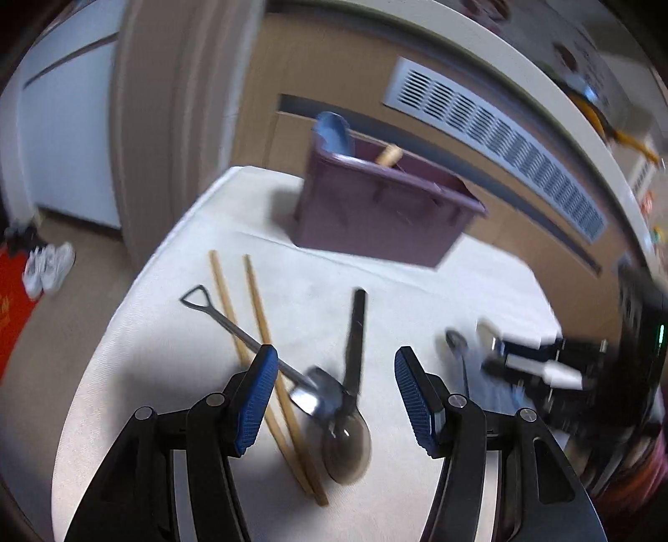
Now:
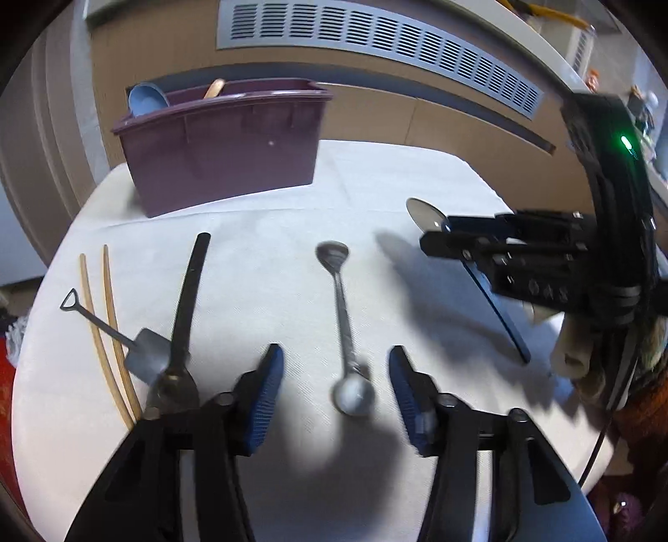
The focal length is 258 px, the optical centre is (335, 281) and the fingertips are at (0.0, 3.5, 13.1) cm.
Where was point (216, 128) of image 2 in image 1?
[401, 203]
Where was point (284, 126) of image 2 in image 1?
[444, 221]
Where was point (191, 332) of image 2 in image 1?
[361, 382]
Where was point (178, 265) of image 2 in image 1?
[339, 311]
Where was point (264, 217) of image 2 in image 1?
[404, 290]
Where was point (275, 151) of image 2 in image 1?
[427, 237]
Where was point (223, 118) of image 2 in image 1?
[408, 195]
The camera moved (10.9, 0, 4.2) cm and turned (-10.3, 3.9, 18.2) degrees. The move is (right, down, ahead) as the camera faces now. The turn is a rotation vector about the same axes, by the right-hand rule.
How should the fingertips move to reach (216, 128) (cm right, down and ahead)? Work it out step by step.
Match in image 1: (401, 203)
Lens distortion: too large to triangulate
Estimated depth ≈ 16.2 cm
Right of the camera ≈ -9.4 cm
Down from the camera ≈ -12.3 cm
Offset = (right, down, depth) - fingertips = (-9.4, -12.3, 16.2) - (0.0, 3.5, 13.1) = (-9.4, -15.8, 3.1) cm
Would the fingertips close on that exact spot? no
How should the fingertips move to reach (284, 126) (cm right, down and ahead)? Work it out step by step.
Match in image 1: (444, 221)
Lens distortion: too large to triangulate
Estimated depth ≈ 18.9 cm
Right of the camera ≈ -4.3 cm
Down from the camera ≈ -13.4 cm
Offset = (right, down, depth) - fingertips = (-4.3, -13.4, 18.9) - (0.0, 3.5, 13.1) = (-4.3, -16.9, 5.8) cm
Would the fingertips close on that exact spot? no
